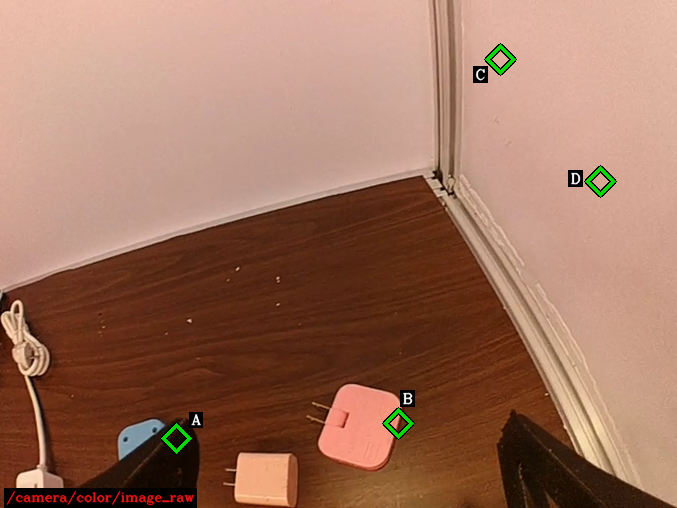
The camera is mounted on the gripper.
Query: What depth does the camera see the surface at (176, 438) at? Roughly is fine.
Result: 8 cm
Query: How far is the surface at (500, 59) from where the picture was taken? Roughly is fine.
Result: 32 cm
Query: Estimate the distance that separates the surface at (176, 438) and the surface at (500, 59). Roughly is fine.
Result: 41 cm
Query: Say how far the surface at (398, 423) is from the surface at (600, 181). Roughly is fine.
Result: 25 cm
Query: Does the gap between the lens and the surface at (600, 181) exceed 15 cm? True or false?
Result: True
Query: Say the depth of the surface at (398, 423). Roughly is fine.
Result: 26 cm
